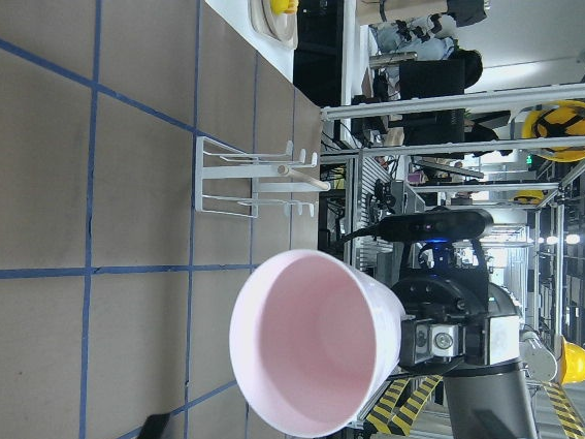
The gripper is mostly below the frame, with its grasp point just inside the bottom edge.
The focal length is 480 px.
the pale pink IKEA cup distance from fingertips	7.7 inches
